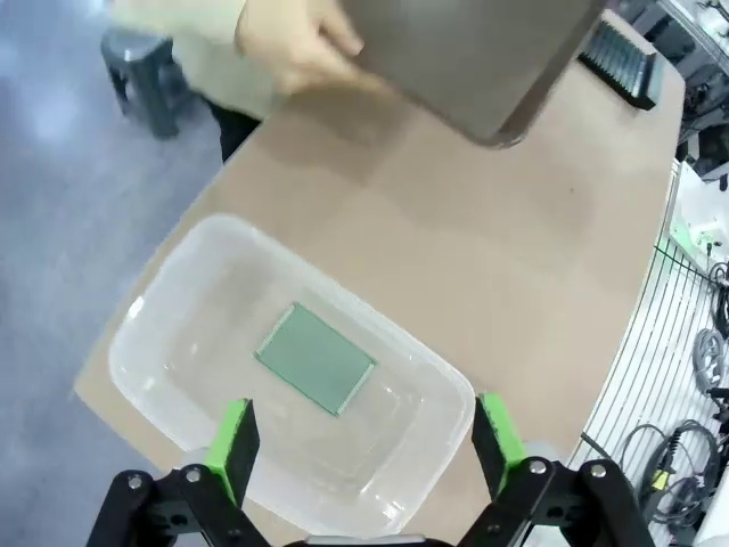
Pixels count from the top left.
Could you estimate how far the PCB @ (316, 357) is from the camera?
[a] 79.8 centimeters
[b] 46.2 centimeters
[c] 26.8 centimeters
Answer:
b
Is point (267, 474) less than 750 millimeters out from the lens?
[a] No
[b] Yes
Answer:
b
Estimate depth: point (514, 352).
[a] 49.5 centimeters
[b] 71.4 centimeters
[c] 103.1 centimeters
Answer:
a
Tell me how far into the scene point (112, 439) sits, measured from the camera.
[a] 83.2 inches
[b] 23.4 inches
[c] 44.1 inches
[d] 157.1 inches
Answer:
c
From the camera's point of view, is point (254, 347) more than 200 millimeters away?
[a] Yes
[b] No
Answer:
a
